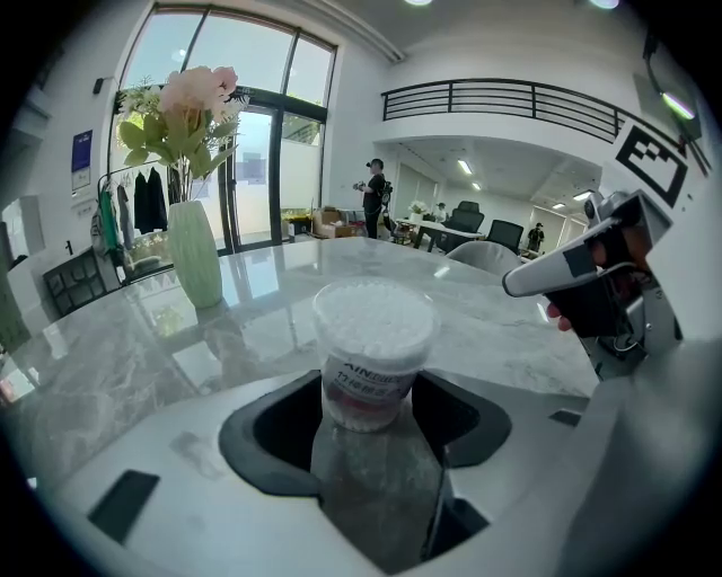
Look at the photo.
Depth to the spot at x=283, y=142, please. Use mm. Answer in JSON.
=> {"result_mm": 2163}
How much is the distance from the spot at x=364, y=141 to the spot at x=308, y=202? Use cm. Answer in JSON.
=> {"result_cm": 181.9}
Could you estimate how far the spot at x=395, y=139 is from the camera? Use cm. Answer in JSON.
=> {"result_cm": 286.2}
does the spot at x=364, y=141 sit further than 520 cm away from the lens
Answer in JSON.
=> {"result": false}
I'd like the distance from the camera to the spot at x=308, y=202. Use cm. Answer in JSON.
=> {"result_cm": 297.0}
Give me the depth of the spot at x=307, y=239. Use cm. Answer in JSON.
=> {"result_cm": 257.6}
